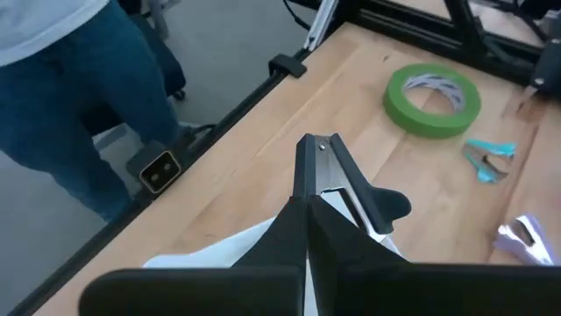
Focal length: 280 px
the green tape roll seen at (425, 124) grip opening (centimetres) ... 11
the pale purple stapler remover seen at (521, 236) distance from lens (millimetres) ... 288
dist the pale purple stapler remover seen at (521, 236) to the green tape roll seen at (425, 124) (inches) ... 6
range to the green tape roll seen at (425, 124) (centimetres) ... 35
